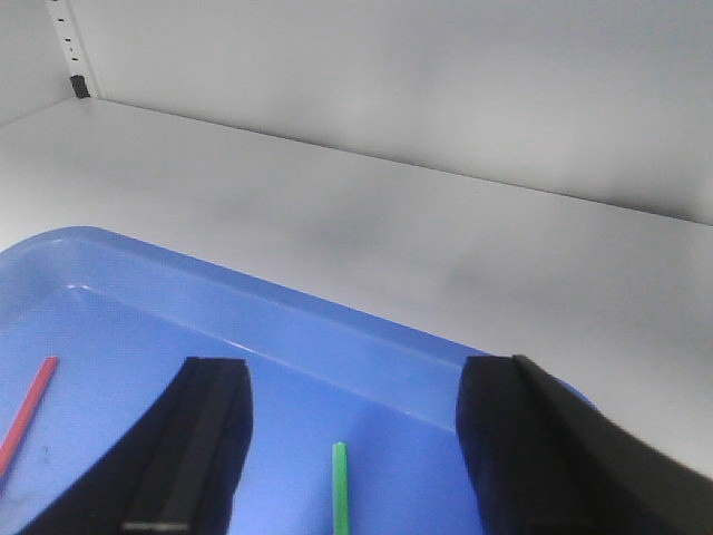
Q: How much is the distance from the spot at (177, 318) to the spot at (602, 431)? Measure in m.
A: 0.258 m
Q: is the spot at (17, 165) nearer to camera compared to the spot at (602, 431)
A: no
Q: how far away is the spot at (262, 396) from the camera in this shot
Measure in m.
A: 0.261 m
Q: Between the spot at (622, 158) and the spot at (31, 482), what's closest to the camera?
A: the spot at (31, 482)
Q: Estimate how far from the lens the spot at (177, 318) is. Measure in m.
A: 0.303 m
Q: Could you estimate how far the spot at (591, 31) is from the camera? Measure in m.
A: 0.340 m
